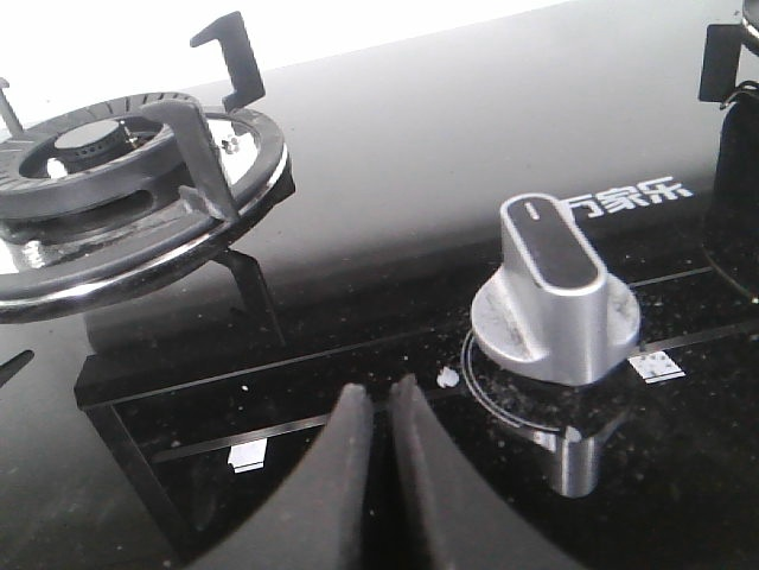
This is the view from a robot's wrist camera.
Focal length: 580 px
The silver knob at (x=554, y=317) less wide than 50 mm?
yes

